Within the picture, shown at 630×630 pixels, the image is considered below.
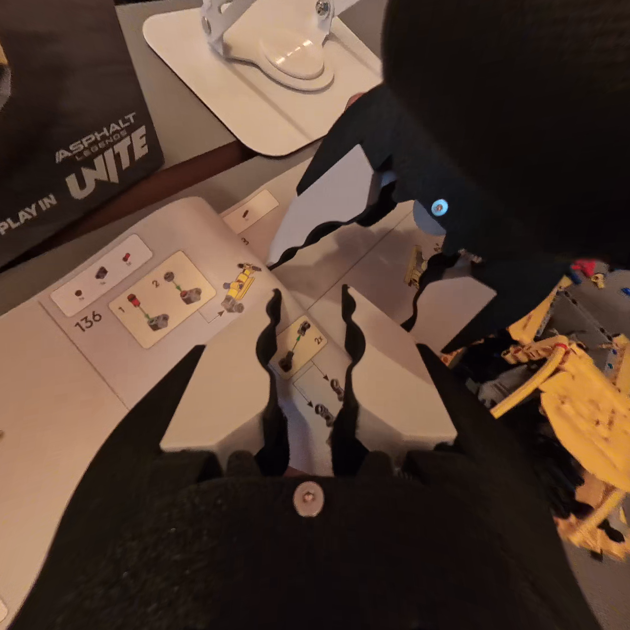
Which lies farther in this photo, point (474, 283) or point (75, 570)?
point (474, 283)

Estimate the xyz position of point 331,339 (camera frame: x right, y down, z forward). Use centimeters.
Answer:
(1.1, 1.5, 16.7)

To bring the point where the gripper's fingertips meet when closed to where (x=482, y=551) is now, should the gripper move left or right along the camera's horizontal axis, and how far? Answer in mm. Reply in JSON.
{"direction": "right", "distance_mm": 28}

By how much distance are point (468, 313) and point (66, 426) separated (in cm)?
19.8

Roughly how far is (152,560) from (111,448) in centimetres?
3.0

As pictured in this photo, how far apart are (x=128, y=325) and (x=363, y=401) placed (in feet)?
0.432

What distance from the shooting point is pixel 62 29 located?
0.106 m

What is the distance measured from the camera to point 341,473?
0.141 metres

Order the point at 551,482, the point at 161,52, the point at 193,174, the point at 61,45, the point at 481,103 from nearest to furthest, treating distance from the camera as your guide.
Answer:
the point at 481,103, the point at 61,45, the point at 551,482, the point at 193,174, the point at 161,52

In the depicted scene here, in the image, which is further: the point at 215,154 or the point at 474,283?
the point at 215,154

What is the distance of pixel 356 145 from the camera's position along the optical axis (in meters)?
0.112

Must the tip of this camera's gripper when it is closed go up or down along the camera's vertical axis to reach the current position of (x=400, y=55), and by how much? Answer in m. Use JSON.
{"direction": "up", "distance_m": 0.025}

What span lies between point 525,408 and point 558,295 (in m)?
0.101

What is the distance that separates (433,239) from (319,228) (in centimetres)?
15.1

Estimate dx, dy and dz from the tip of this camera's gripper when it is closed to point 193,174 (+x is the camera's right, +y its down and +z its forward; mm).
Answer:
(-91, -91, 46)

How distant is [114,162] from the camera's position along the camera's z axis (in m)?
0.157

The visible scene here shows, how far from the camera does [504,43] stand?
0.102ft

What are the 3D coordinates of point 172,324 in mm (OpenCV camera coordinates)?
(-77, 5, 142)

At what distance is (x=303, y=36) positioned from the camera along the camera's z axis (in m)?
0.268

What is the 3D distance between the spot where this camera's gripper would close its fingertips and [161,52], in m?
0.249

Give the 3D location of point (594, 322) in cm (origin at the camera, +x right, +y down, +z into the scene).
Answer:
(22.4, 0.6, 21.2)

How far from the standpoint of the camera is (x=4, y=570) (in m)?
0.111

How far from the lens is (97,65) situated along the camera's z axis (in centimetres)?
12.3

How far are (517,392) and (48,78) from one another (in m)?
0.270

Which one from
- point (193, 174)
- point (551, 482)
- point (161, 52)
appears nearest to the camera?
point (551, 482)

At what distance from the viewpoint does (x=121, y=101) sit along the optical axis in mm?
140

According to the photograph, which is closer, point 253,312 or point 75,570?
point 75,570
